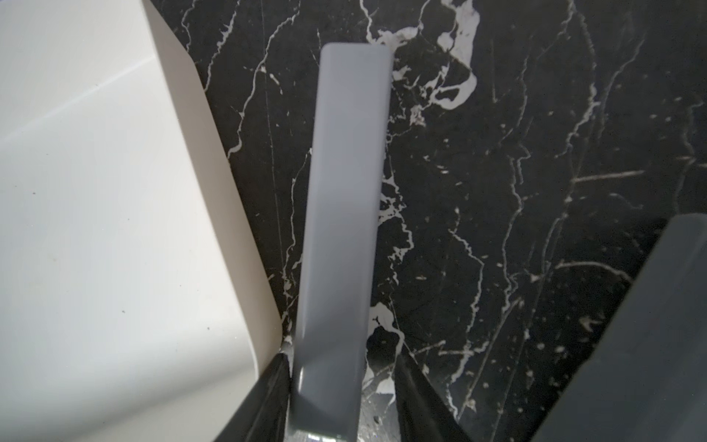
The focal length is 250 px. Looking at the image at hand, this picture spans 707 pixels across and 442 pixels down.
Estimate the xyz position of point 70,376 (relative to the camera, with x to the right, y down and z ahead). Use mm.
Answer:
(-153, 80, 137)

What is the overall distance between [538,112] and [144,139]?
20.1 cm

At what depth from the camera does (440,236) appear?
116 millimetres

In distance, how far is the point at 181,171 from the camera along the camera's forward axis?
0.13 meters

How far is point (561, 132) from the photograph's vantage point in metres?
0.11

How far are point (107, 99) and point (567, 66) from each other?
0.24 metres

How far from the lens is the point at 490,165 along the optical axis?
0.376 ft

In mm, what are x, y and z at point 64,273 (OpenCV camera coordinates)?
(-159, 26, 140)

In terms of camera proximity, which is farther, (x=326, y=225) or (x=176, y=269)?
(x=176, y=269)

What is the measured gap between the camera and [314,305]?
8.7 cm

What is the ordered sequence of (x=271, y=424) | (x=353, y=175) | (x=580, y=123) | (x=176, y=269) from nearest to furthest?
(x=271, y=424)
(x=353, y=175)
(x=580, y=123)
(x=176, y=269)

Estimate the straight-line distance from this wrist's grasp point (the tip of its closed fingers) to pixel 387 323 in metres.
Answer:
0.03

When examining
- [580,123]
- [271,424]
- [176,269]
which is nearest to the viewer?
[271,424]

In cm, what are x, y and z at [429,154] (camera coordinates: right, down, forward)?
(4.0, -3.0, 11.8)

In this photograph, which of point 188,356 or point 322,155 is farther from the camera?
point 188,356

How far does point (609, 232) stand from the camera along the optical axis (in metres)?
0.11

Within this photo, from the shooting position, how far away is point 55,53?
0.12 meters

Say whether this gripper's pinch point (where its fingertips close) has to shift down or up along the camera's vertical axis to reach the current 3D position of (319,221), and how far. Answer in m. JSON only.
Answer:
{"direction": "up", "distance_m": 0.051}

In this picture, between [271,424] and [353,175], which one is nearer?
[271,424]

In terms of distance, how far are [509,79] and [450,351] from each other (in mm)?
121

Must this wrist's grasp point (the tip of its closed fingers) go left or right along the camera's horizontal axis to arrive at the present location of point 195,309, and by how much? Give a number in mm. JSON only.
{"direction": "left", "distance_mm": 79}

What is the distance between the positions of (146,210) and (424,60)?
0.16 m

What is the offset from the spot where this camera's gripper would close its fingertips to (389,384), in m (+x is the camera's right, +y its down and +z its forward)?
(0.020, 0.020, 0.021)

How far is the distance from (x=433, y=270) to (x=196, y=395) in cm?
13.2

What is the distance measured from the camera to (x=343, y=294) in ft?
0.28

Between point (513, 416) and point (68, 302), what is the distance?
0.23 metres

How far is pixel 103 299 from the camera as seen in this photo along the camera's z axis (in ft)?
0.45
